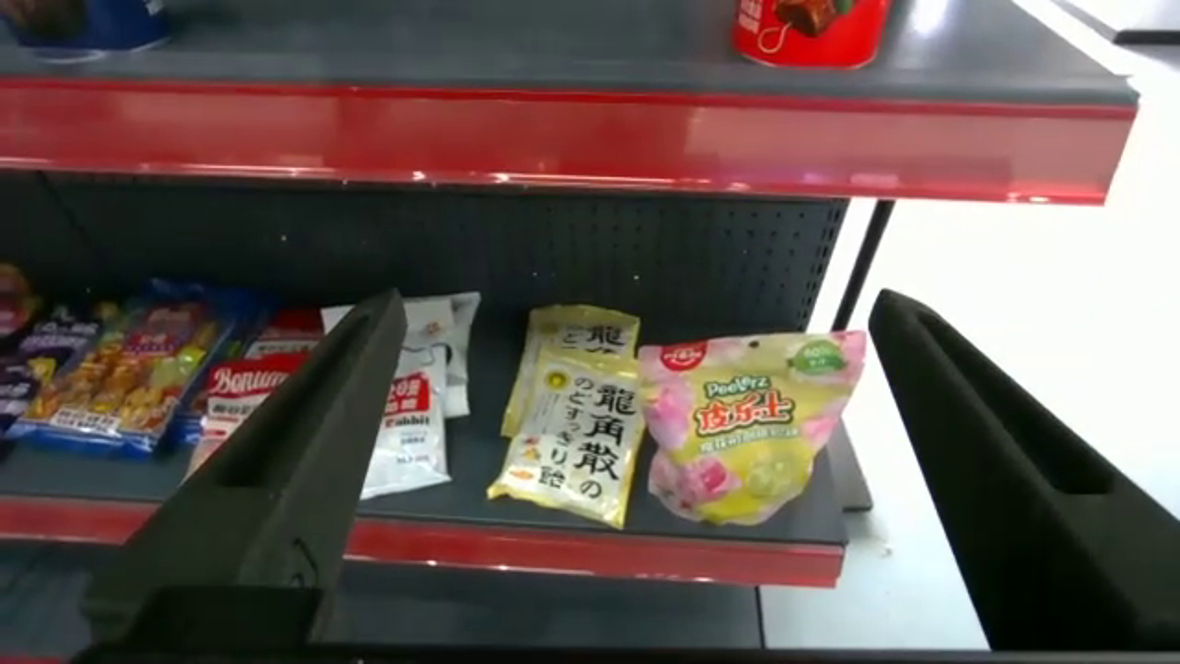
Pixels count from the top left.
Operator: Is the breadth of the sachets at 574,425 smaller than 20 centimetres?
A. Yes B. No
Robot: A
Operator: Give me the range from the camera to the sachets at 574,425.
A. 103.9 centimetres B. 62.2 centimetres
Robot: B
